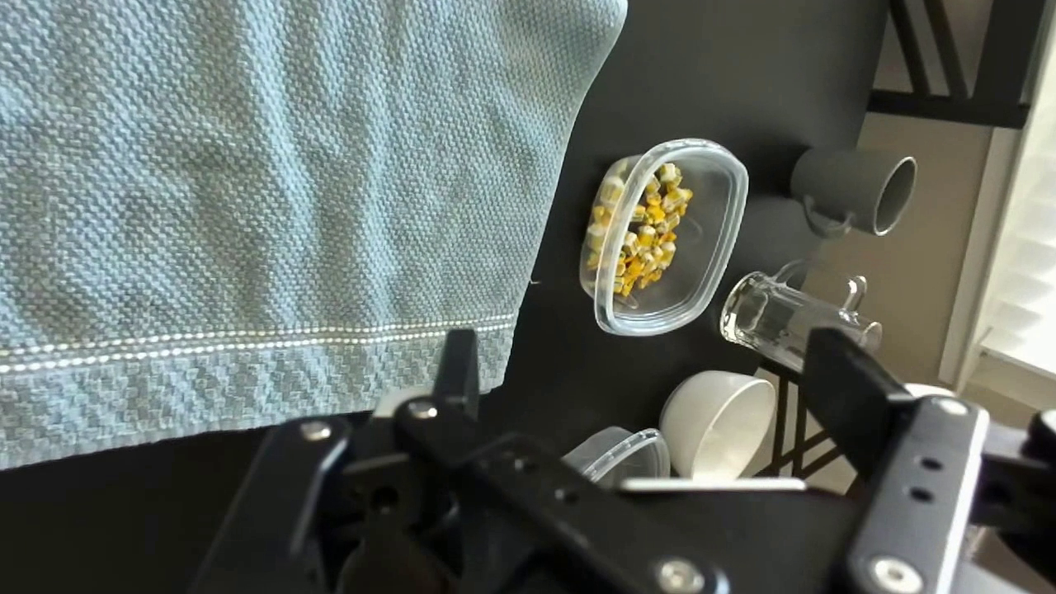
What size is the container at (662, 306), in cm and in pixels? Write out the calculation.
Physical size: about 16.6 cm
Opposite edges: (639, 335), (683, 138)
Size in the image = sqrt((683 - 639)^2 + (335 - 138)^2) = 202 px
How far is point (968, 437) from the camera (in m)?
0.11
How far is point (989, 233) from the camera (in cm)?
95.8
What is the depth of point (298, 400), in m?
0.39
